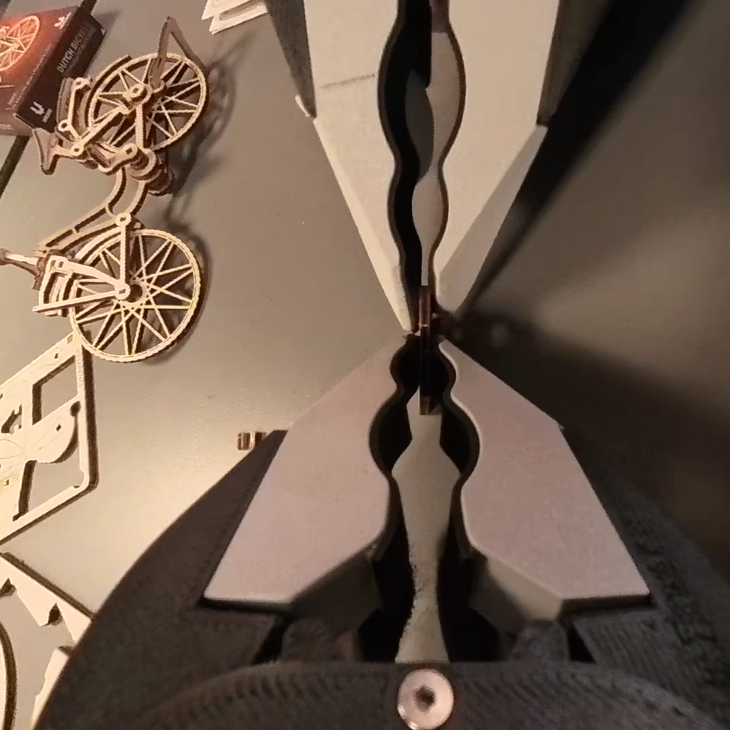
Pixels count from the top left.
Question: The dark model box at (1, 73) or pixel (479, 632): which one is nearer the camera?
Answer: That's pixel (479, 632).

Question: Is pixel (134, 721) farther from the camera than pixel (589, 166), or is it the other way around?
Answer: I think pixel (589, 166).

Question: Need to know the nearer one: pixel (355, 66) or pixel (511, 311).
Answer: Should be pixel (355, 66).

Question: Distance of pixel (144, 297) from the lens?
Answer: Its depth is about 0.233 meters.

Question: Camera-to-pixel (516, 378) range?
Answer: I'd say 0.137 meters.

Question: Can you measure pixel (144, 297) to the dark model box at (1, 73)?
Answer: Around 0.292 meters.

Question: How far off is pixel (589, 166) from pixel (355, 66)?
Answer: The distance is about 0.082 meters.

